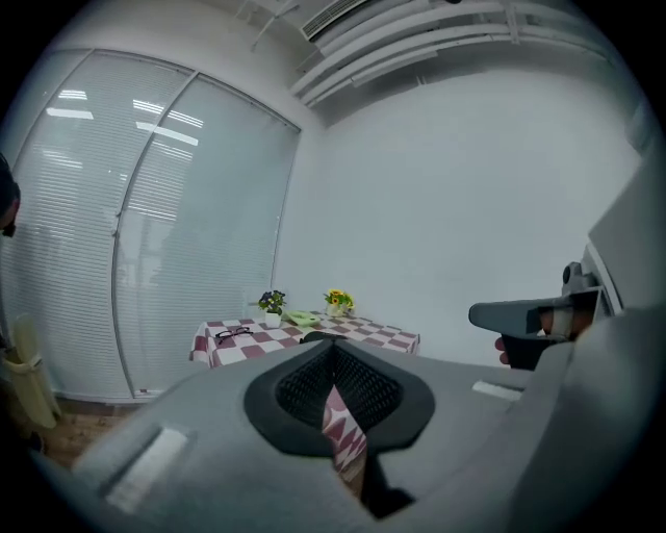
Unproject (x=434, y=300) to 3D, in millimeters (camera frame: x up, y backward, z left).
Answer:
(-174, -692, -503)

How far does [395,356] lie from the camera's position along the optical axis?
7.9 centimetres

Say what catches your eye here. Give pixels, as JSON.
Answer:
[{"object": "checked cloth", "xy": [337, 426]}]

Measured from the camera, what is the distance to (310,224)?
1.32 meters

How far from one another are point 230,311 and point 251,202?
2.533 feet

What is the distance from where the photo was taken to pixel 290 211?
123.3cm

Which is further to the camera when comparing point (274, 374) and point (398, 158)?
point (398, 158)

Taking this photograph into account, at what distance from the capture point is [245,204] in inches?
37.63

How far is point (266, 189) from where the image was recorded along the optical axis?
1.06 metres

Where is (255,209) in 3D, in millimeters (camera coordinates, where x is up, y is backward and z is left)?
(396, -1019, 551)

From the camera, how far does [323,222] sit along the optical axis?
48.58 inches

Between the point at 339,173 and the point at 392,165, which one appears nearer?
the point at 392,165

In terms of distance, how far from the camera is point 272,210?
3.662 feet

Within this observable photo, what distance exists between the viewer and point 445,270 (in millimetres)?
673

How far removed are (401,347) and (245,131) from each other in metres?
1.60

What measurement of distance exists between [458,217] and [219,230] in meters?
1.36

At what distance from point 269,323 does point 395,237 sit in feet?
2.57

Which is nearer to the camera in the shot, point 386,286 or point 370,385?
point 370,385
